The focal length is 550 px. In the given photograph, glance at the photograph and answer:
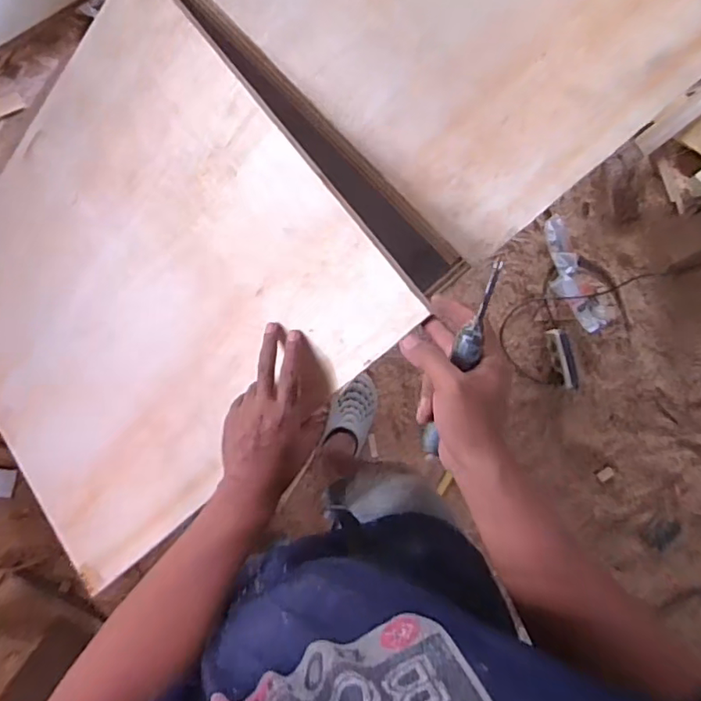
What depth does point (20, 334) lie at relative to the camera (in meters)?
0.833

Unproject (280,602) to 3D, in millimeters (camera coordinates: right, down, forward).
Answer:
(-56, 191, 460)

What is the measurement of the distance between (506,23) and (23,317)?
0.788m

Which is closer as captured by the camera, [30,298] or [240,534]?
[240,534]

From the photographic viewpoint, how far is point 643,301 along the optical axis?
5.462 ft

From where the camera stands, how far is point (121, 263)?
2.448 feet

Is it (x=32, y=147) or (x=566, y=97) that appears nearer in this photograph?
(x=566, y=97)

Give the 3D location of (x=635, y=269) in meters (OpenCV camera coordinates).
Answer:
(0.856, -0.262, 1.655)

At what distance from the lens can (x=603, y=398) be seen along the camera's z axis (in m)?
1.638

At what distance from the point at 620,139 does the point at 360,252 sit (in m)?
0.311

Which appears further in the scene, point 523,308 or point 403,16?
point 523,308

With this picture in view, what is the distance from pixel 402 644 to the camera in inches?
14.54

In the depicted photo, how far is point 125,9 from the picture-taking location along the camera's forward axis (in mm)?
638

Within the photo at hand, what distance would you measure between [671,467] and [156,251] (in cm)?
162.7

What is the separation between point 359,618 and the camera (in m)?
0.411

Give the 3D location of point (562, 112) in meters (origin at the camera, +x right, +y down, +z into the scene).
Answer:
(0.232, -0.266, 0.573)

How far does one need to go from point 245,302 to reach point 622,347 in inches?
52.53

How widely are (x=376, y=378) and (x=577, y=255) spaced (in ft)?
2.382

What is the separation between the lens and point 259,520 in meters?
0.577

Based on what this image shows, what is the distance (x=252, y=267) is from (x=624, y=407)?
1373mm

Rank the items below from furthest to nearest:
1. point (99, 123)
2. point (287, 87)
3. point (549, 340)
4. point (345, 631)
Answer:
point (549, 340)
point (99, 123)
point (287, 87)
point (345, 631)

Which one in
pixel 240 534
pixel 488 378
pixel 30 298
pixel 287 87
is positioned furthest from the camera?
pixel 30 298

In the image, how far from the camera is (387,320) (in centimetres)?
57.6
